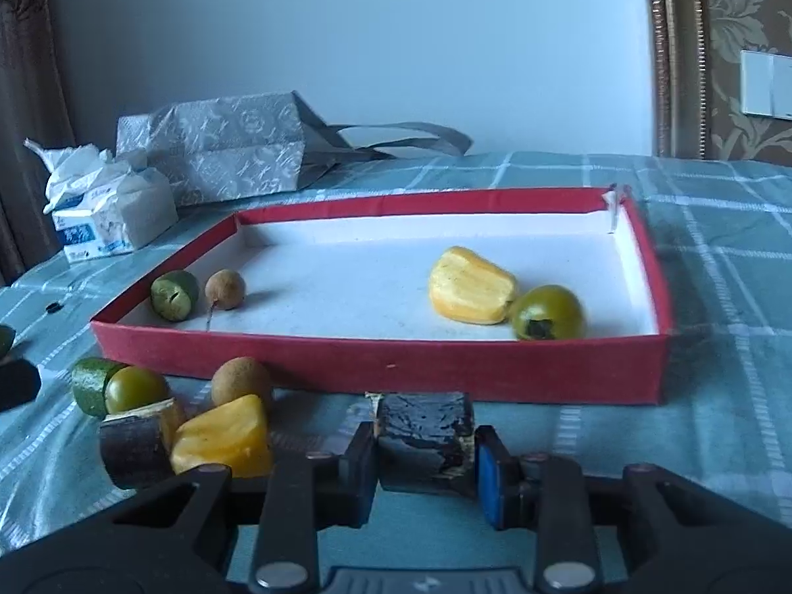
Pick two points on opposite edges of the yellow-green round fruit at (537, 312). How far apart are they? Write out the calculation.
Actual span ≈ 3.3 cm
Edge pixels: (510, 312), (583, 312)
Span in the image = 583 − 510 = 73 px
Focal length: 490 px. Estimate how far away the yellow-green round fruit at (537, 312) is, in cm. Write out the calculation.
Distance = focal length × actual span / span in the image = 490 × 3.3 / 73 = 22.2 cm
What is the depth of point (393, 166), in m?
0.587
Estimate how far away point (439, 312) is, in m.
0.272
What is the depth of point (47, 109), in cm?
85.1
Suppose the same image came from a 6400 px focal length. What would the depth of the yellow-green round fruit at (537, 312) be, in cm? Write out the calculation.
Distance = focal length × actual span / span in the image = 6400 × 3.3 / 73 = 289.3 cm
